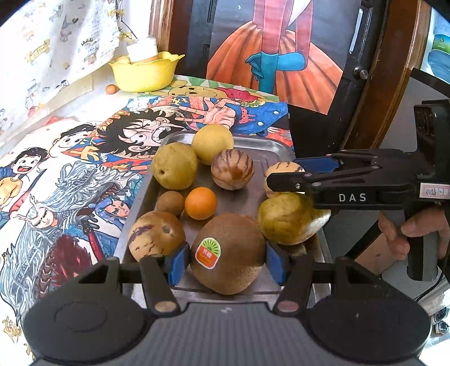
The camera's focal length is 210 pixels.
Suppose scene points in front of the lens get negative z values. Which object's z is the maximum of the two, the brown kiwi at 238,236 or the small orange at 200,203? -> the brown kiwi
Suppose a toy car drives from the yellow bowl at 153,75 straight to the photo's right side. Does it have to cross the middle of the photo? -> yes
